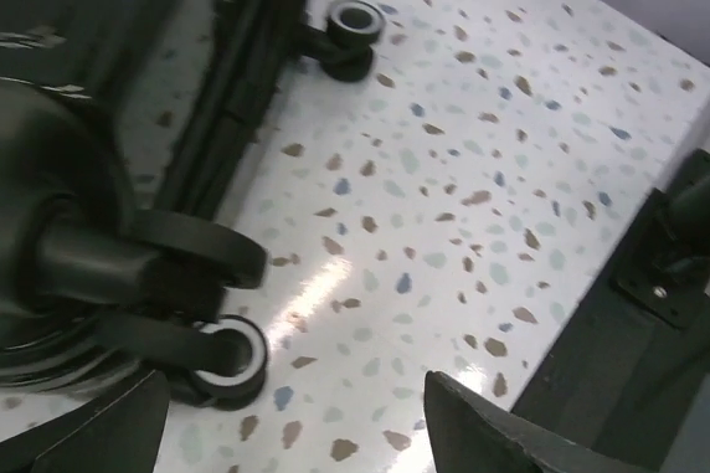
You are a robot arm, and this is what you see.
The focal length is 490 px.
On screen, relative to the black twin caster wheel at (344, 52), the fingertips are lower.
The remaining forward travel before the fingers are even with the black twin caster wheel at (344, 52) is 38.1 cm.
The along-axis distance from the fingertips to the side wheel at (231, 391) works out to 9.1 cm.
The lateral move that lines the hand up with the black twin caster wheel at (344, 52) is 3.2 cm to the right.
